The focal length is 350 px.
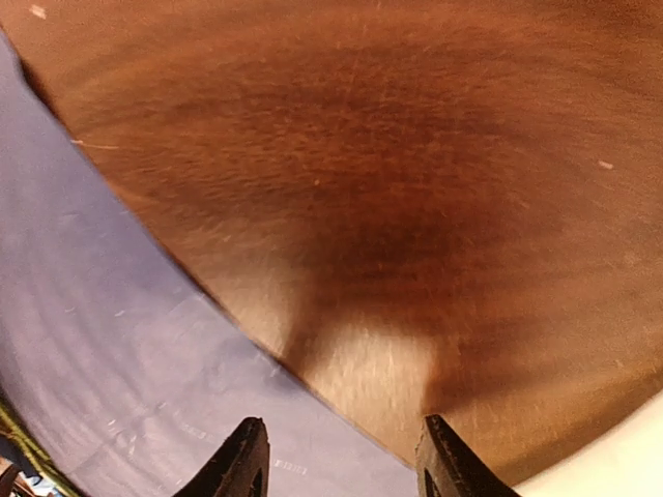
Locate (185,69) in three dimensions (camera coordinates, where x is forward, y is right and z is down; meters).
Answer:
(0.073, -0.037, -0.043)

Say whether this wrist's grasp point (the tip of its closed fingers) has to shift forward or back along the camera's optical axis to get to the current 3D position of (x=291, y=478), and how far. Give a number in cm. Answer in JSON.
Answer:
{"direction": "forward", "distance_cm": 2.9}

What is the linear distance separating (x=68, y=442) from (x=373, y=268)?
251 millimetres

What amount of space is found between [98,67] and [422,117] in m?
0.089

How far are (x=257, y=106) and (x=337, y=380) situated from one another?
3.01 inches

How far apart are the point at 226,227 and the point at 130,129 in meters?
0.039

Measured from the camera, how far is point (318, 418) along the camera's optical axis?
0.343 ft

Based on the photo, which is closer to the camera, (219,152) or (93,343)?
(219,152)

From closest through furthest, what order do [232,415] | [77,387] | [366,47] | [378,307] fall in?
[366,47]
[378,307]
[232,415]
[77,387]

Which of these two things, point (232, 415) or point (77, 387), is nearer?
point (232, 415)

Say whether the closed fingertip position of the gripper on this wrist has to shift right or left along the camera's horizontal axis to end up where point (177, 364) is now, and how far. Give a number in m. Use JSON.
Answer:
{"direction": "left", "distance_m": 0.056}

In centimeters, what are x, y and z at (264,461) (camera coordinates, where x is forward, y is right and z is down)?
(9.0, -2.1, 6.4)

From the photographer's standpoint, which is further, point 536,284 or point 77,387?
point 77,387

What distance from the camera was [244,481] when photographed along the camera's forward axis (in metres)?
0.071

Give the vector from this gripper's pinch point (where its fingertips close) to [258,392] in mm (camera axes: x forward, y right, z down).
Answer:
(13, -27, -7)

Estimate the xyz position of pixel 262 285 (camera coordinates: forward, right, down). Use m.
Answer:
(0.090, -0.019, 0.010)

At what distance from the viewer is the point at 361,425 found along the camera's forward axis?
4.04 inches

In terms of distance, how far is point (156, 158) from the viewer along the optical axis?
8.2cm

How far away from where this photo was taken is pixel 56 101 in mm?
81

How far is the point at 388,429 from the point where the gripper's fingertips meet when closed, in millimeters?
18

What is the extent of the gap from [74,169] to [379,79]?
3.74 inches

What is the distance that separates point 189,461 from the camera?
0.133 m

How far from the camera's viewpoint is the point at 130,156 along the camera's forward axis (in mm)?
83

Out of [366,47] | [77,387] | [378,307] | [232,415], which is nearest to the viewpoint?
[366,47]

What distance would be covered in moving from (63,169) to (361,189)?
0.096 meters

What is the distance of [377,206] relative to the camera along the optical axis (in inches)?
3.04

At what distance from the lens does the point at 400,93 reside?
6.8 cm
